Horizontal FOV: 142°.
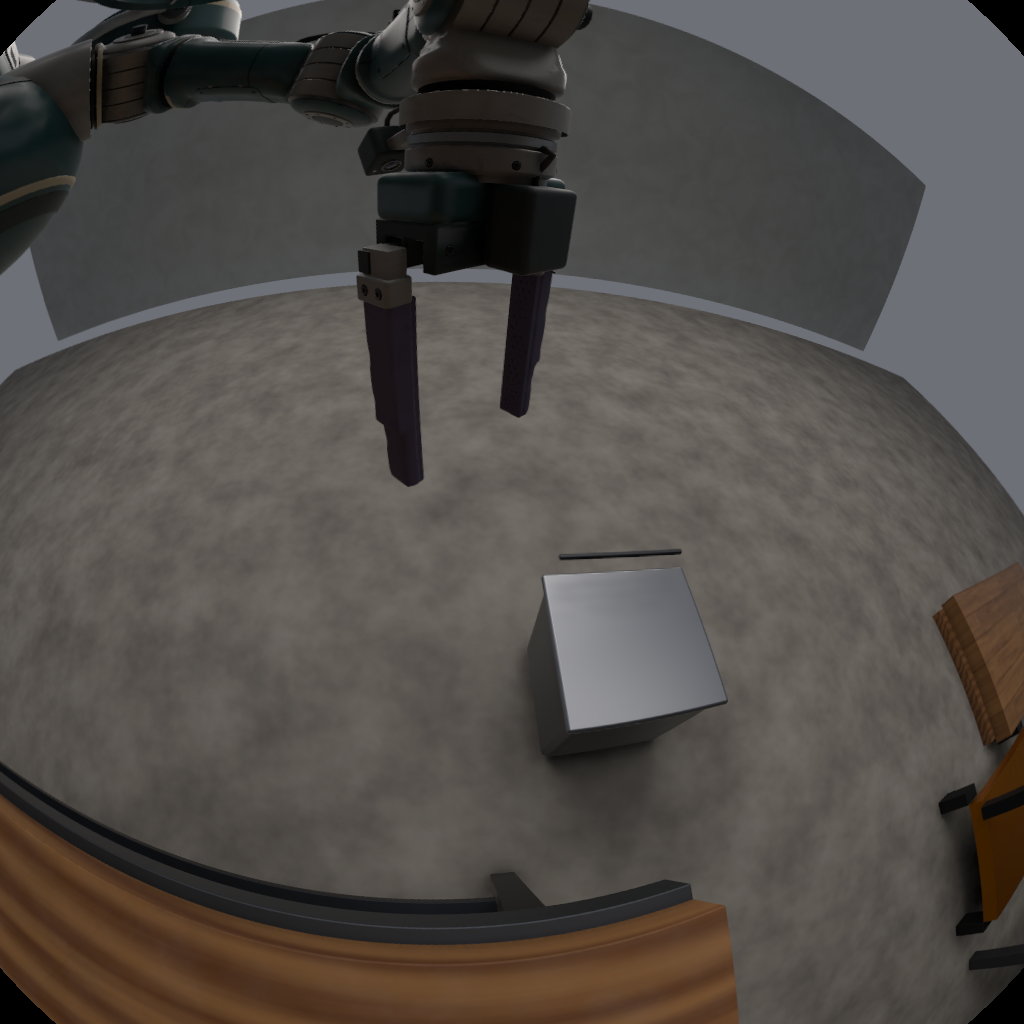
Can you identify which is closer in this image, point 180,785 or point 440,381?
point 180,785

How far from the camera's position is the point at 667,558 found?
1.456 m

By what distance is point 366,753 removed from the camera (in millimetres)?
911

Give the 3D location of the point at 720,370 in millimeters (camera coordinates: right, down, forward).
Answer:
(1571, -1066, 2719)

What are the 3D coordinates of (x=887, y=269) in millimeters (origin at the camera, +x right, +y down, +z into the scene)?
(5649, -3648, 3582)

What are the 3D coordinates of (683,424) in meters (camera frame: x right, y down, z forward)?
(0.941, -0.480, 2.101)

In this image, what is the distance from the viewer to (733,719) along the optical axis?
3.409 ft

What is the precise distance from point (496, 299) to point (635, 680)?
10.629 ft

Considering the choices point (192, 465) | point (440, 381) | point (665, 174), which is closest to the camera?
point (192, 465)

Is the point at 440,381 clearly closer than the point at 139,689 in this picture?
No

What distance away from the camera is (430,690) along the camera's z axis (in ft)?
3.472

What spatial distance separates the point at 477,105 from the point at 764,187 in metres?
5.511

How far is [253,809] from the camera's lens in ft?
2.415

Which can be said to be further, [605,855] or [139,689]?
[139,689]

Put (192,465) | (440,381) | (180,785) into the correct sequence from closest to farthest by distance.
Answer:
(180,785) < (192,465) < (440,381)

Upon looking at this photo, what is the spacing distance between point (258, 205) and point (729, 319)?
17.166 ft

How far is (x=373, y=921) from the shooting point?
0.612 feet

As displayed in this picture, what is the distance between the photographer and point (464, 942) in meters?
0.178

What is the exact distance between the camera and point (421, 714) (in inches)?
39.67

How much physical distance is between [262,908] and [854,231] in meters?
7.043

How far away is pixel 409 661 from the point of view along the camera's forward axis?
1110 millimetres

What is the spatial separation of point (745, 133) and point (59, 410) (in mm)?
7098

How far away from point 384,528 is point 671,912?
4.560ft
